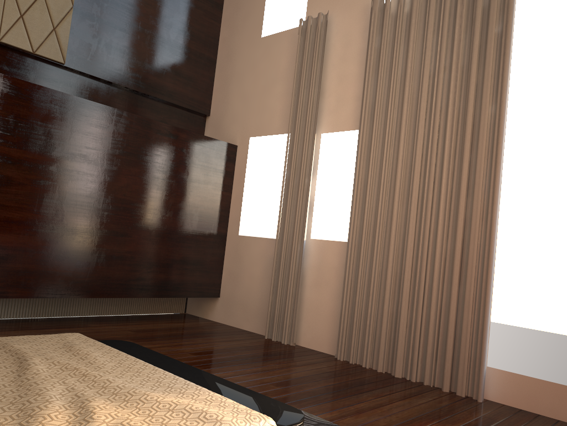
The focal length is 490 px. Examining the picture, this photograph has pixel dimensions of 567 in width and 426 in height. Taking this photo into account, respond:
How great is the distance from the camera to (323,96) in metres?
5.00

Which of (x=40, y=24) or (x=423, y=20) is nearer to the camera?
(x=423, y=20)

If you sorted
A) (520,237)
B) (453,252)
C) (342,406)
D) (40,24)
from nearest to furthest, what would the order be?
(342,406), (453,252), (520,237), (40,24)

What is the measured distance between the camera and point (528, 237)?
4114 mm

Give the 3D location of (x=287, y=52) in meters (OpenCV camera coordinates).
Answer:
(0.05, -1.77, 5.42)

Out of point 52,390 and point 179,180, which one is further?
point 179,180

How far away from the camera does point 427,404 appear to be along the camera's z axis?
130 inches

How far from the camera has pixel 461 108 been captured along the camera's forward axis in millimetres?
3937

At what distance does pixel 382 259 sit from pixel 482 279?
877 mm

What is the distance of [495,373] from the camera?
3.56m

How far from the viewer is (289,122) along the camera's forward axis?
512cm

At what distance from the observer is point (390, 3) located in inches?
177

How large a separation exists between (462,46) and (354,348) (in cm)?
266

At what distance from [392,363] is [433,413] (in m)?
0.96

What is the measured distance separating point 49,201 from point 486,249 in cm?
358

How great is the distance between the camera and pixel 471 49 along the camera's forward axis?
3.88 m

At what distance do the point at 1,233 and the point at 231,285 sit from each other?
2419 mm

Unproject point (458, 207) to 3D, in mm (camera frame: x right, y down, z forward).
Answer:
(1350, -45, 3782)

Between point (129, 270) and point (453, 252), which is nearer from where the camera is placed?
point (453, 252)

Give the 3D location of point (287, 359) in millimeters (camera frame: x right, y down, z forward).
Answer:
(30, 1237, 4147)

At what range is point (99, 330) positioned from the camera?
4469 mm

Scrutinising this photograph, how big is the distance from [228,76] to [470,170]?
3371 mm

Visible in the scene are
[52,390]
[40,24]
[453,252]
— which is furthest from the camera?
[40,24]
